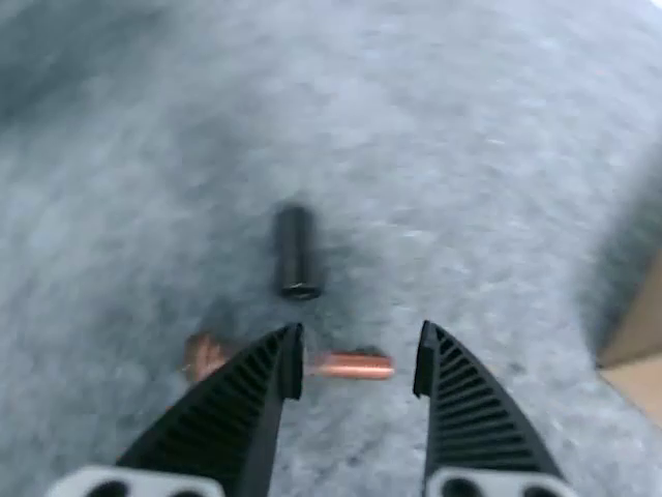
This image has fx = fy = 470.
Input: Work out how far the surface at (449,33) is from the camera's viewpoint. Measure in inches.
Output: Roughly 10.6 in.
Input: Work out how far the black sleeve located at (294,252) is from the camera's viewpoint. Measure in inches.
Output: Roughly 7.0 in.
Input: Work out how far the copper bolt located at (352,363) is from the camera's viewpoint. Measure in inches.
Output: Roughly 6.6 in.
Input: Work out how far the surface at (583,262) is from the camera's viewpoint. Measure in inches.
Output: Roughly 8.6 in.
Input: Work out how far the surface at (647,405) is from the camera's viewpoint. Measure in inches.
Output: Roughly 7.3 in.
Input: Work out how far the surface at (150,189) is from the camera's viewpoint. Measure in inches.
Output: Roughly 7.5 in.
